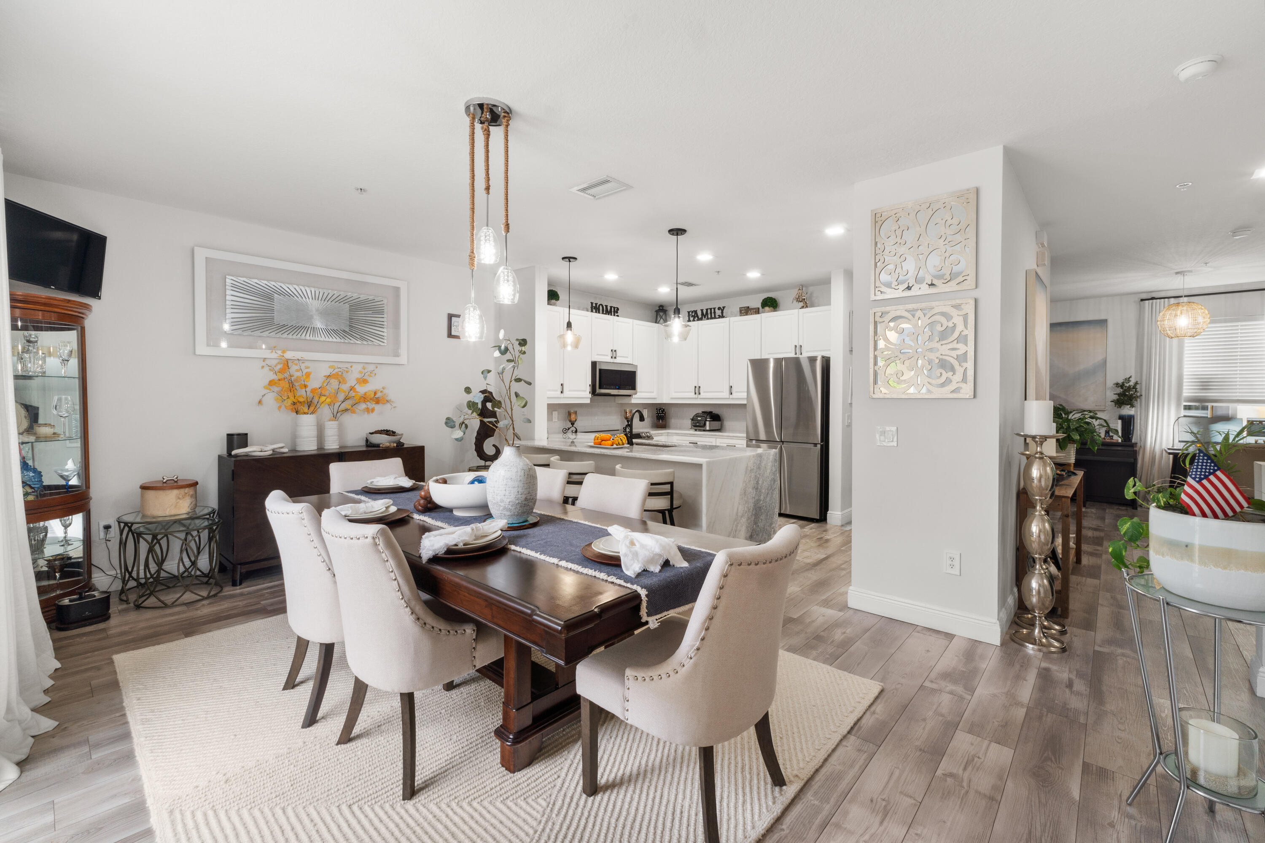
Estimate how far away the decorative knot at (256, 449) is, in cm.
415.2
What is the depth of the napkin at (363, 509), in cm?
260.7
